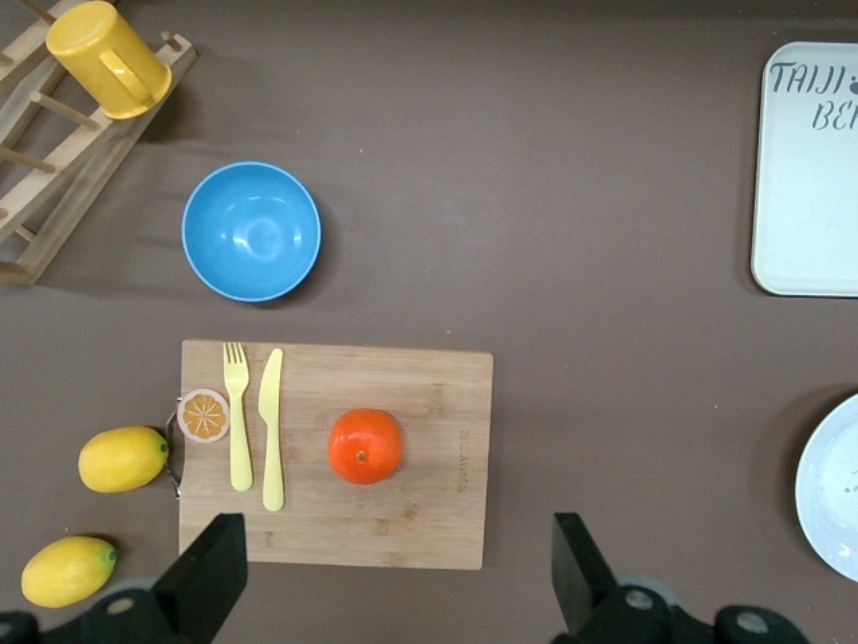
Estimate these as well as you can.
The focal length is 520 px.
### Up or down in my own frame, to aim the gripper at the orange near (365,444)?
down

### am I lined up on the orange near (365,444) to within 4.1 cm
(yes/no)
no

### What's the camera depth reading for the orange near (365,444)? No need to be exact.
50 cm

